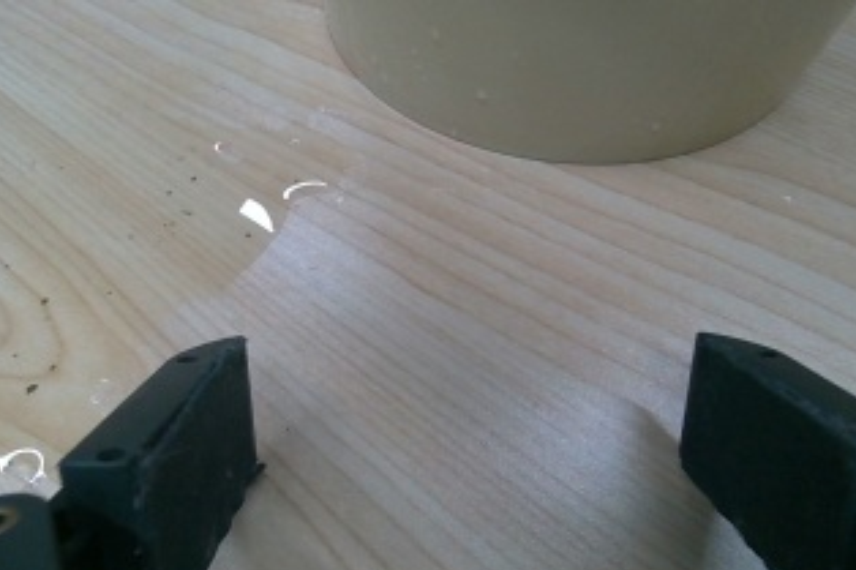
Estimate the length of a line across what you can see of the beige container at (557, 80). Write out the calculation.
Real size ~ 10.0 cm
Opposite edges: (366, 81), (794, 81)
Size in the image = 794 - 366 = 428 px
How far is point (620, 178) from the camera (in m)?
0.135
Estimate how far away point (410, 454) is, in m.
0.104
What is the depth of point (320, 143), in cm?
14.0
